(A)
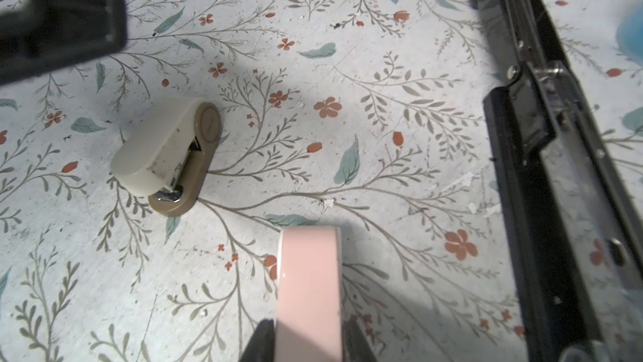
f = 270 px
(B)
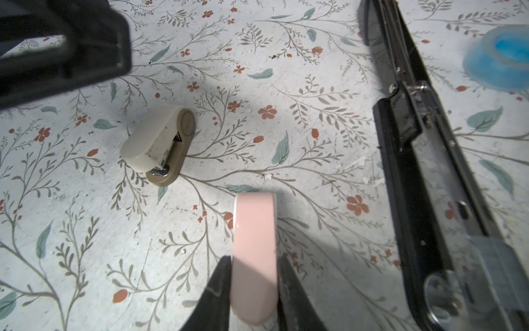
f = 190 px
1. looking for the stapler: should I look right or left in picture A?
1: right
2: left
2
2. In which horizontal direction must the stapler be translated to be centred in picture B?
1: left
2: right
2
